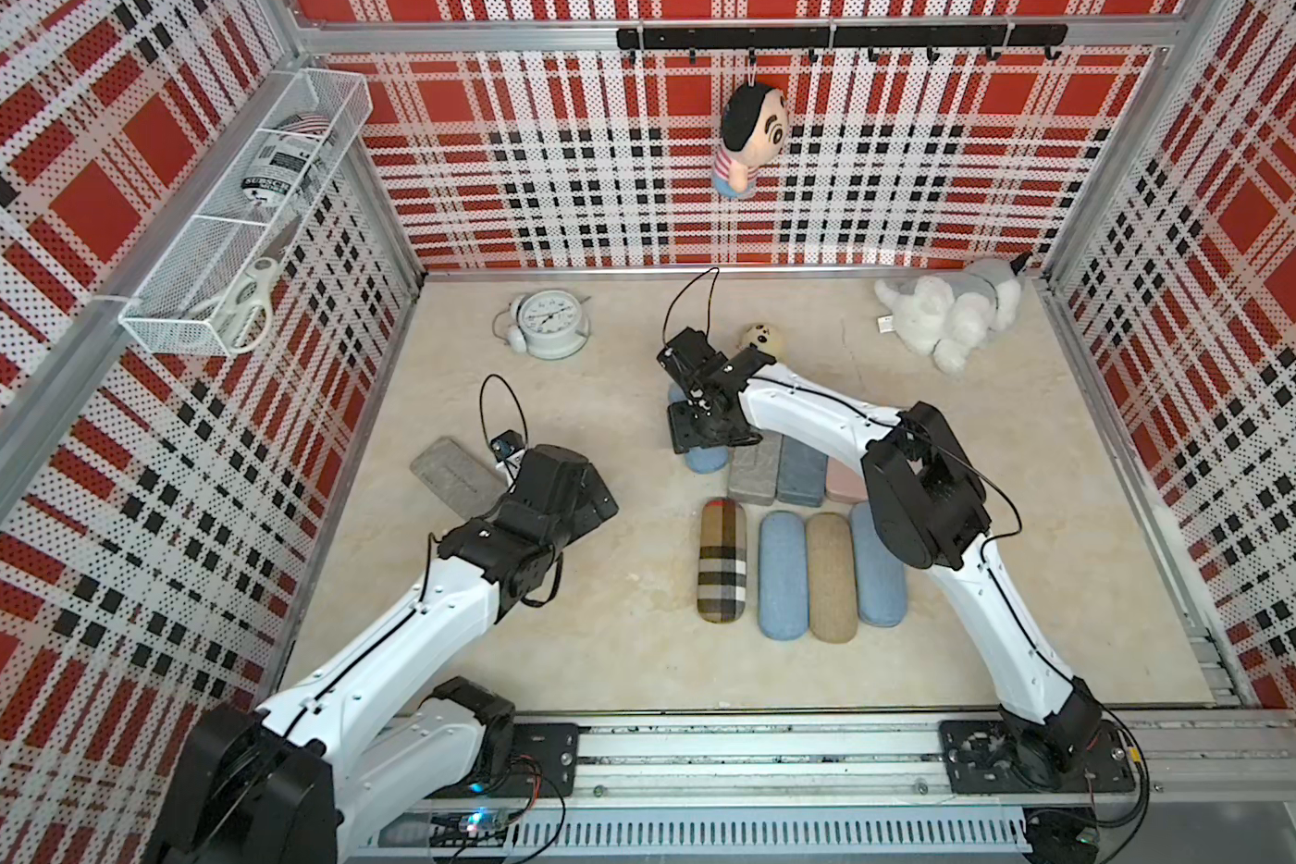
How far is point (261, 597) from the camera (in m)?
0.856
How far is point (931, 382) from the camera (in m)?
1.095
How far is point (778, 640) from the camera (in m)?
0.822
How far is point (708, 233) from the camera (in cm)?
124.8
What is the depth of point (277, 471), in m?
0.895
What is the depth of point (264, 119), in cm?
81.7
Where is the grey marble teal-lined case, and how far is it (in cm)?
(462, 476), 94.6 cm
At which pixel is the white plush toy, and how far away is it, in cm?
(946, 317), 105.7 cm
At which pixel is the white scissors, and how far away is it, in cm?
(244, 309), 68.2 cm
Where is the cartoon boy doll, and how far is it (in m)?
(754, 113), 0.921 m
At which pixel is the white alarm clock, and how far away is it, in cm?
(538, 323), 111.0 cm
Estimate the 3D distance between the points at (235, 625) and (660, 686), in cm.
51.2
